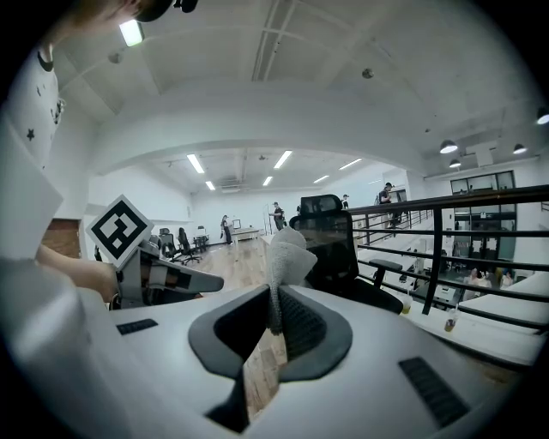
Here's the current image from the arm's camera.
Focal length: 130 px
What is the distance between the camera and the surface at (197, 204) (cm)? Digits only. 528.3
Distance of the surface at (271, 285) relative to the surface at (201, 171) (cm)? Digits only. 451.5
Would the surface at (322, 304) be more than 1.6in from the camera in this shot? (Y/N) Y.
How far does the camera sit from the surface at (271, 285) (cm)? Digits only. 10.4
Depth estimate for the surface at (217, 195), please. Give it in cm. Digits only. 539.1
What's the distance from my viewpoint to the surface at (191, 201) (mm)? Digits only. 5246
